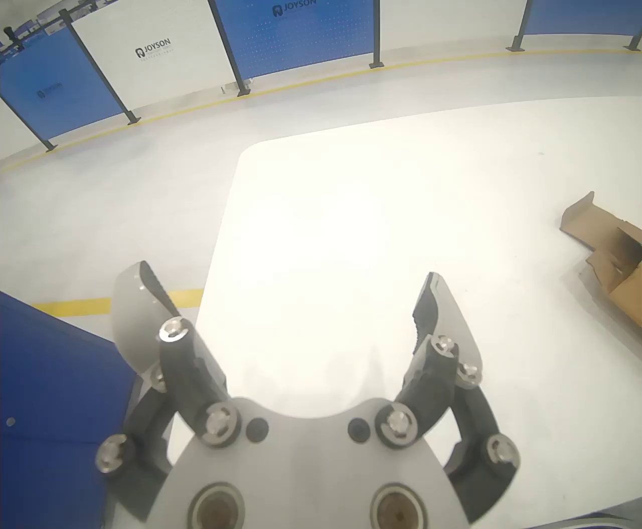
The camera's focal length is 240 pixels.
point [514, 57] distance from lens (m): 2.10
more remote of point [279, 118] and point [94, 264]: point [279, 118]
nearer item, point [84, 310] vs point [306, 44]: point [84, 310]
closer to viewer point [227, 422] vs point [102, 241]: point [227, 422]
estimated 3D distance, point [84, 310] to point [227, 422] (m): 1.92
